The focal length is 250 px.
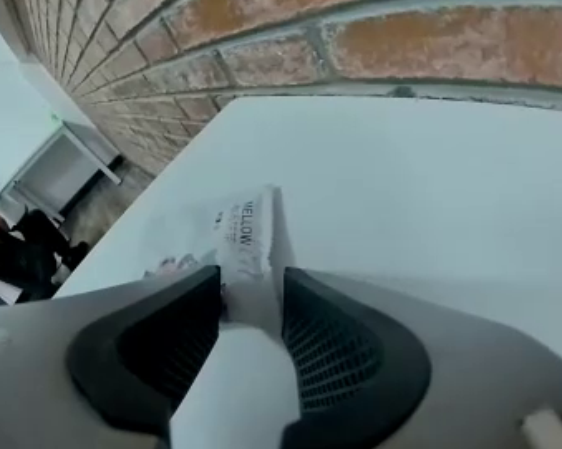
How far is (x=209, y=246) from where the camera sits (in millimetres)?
151

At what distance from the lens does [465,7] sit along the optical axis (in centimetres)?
8.1

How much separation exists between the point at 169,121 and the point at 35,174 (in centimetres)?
244.0

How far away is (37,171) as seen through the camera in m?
1.726

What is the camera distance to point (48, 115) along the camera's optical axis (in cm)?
155.9

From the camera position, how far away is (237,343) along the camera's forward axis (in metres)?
0.116

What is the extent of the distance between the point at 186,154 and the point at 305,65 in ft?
0.463

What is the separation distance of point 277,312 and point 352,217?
58 millimetres

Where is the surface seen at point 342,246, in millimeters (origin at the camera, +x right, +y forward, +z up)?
(29, 122, -11)

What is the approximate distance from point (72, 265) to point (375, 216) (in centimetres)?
187.5

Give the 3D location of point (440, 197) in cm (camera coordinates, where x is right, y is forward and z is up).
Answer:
(7.6, 11.2, 0.9)

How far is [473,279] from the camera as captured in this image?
9.1 centimetres

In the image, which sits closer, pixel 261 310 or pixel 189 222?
pixel 261 310

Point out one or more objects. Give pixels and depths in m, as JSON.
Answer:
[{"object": "white packet", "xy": [252, 229], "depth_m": 0.144}]

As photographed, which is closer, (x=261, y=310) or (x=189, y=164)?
(x=261, y=310)

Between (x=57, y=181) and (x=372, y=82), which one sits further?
(x=57, y=181)

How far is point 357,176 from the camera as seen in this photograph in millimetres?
137

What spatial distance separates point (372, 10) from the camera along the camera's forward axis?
4.27 inches
